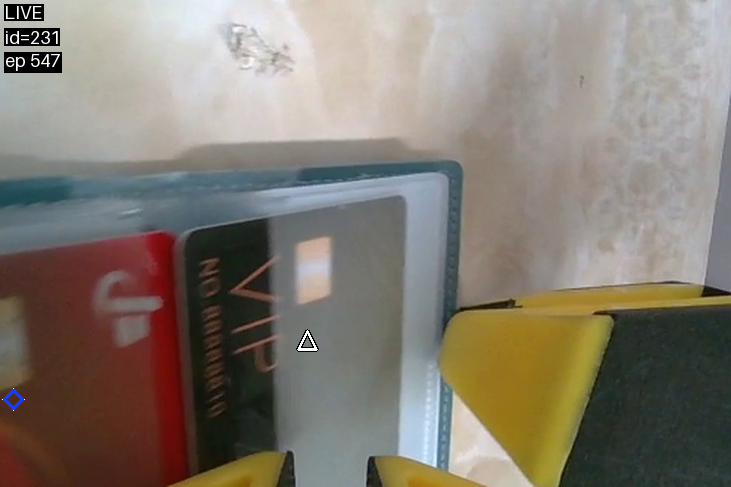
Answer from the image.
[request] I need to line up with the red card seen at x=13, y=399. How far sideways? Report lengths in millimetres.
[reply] 43 mm left
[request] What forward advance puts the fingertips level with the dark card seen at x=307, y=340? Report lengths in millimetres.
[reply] 31 mm
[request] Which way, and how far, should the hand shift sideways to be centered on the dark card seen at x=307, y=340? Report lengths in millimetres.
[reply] 5 mm left
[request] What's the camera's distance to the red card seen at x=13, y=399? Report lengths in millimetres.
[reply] 77 mm
